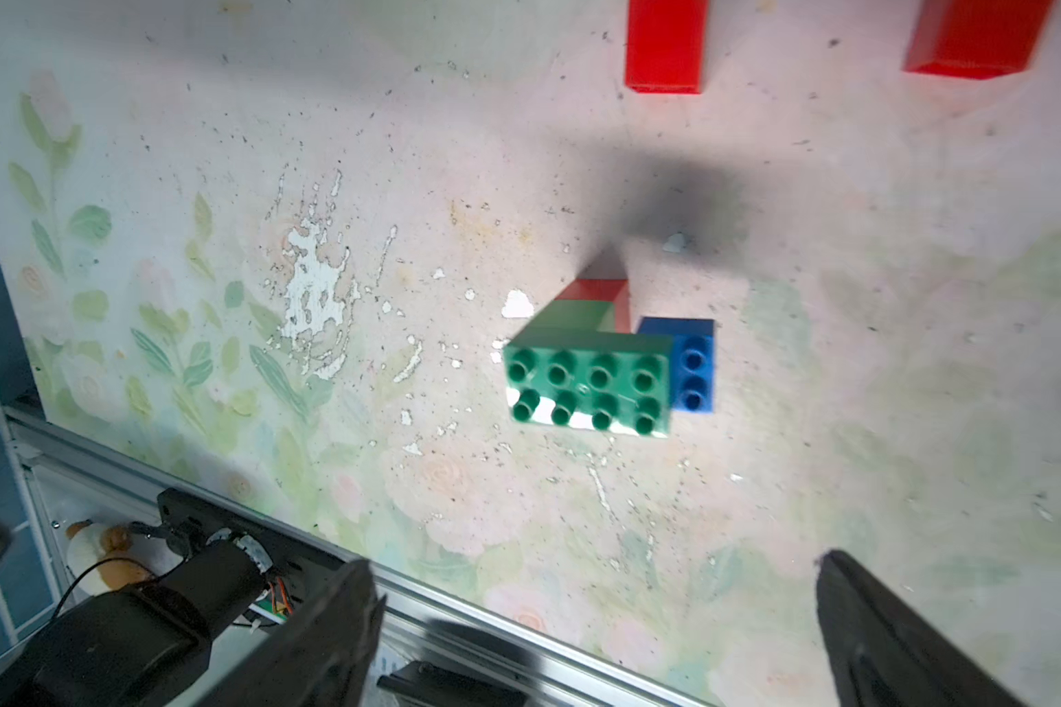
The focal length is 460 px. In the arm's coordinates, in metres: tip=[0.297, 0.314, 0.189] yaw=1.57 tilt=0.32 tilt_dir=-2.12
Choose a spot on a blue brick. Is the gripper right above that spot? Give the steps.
Blue brick: at (691, 351)
Where the gripper would land: (647, 395)
Gap right in the picture ≈ 0.014 m
Gap up in the picture ≈ 0.009 m
Picture right, in the arm's axes = (cos(yaw), sin(yaw)) = (cos(1.57), sin(1.57)) = (0.001, 1.000)
Picture up, in the arm's axes = (-sin(yaw), cos(yaw)) = (-1.000, 0.001)
Move = gap right × picture right + gap up × picture up = 0.014 × (0.001, 1.000) + 0.009 × (-1.000, 0.001) = (-0.009, 0.014) m
Goal = tip + move = (0.297, 0.314) + (-0.009, 0.014) = (0.288, 0.328) m
Length of the move = √((-0.009)² + 0.014²) = 0.017 m
Lined up (within 0.02 m)? 0.017 < 0.02, so yes
